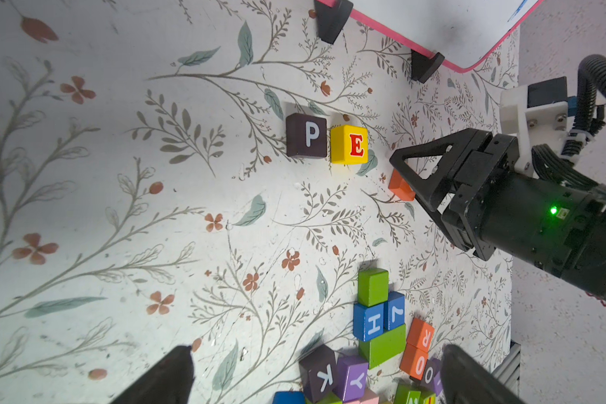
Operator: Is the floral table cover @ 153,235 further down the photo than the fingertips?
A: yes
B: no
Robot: B: no
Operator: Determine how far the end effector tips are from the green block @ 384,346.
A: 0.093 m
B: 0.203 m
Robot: B: 0.203 m
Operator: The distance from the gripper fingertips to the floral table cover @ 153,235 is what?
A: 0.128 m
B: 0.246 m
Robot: A: 0.128 m
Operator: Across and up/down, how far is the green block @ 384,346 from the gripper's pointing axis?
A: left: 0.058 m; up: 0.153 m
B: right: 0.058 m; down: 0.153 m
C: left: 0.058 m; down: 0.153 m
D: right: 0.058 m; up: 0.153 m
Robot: B: right: 0.058 m; down: 0.153 m
